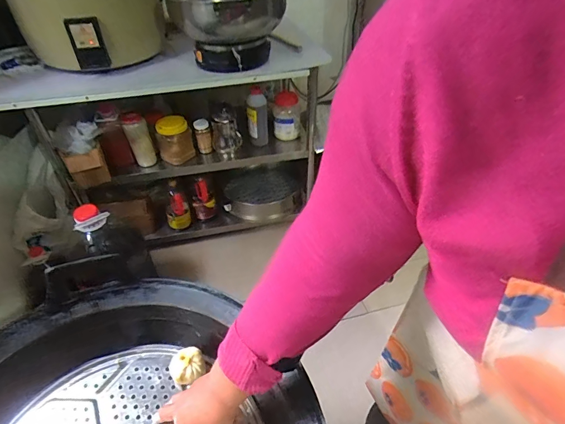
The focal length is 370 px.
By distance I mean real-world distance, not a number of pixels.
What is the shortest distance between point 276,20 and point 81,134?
73.3 centimetres

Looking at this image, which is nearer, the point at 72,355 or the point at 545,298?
the point at 545,298

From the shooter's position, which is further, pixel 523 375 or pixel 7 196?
pixel 7 196

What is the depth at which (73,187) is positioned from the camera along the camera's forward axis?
137.7cm

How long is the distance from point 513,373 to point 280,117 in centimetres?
136.5

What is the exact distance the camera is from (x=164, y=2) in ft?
4.038

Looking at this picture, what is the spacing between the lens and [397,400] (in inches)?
23.66

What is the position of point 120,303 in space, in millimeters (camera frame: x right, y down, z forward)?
(-287, 163, 651)

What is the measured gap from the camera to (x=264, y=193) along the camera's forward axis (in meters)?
1.783

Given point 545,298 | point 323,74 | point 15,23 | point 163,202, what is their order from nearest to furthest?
point 545,298 < point 15,23 < point 163,202 < point 323,74

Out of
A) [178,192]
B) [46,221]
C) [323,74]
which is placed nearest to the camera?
[46,221]

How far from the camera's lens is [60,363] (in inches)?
24.95

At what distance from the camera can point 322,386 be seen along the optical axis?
1142 mm

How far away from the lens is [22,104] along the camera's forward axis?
3.426ft

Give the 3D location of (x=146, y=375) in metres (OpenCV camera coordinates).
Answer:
(-0.238, 0.287, 0.643)

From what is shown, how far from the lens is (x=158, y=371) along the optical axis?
648 millimetres

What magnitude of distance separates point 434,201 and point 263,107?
4.352 feet

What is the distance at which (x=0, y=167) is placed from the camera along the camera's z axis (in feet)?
4.032

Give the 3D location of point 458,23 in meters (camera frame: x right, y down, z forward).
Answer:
(0.080, -0.086, 0.168)

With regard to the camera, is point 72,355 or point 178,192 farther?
point 178,192

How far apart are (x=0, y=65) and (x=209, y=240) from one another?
957 mm

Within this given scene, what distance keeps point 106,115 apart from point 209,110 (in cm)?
48.9

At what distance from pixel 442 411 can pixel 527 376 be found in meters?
0.335
